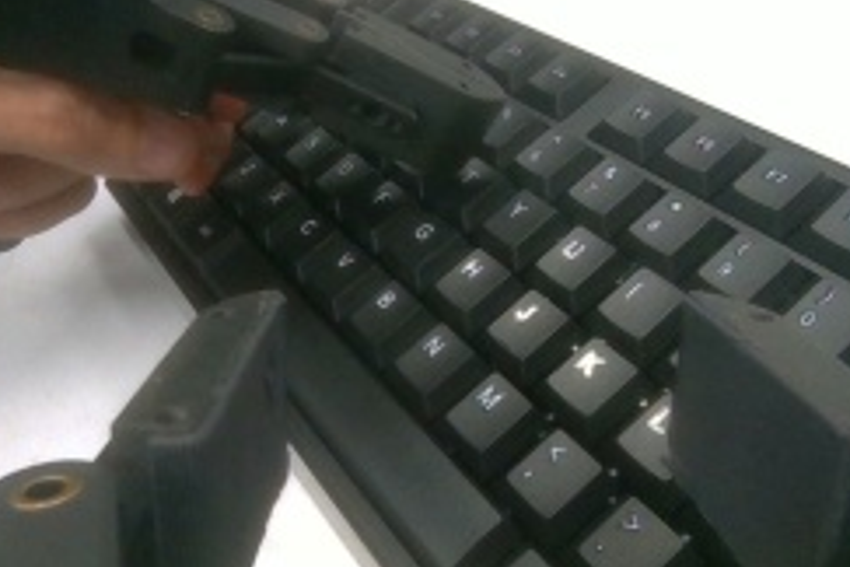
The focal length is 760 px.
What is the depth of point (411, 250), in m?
0.18
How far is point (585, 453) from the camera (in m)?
0.14
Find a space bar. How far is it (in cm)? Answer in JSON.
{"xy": [442, 516], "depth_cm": 14.4}
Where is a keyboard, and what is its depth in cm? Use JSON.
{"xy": [491, 285], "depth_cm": 17.0}
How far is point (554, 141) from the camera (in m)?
0.19
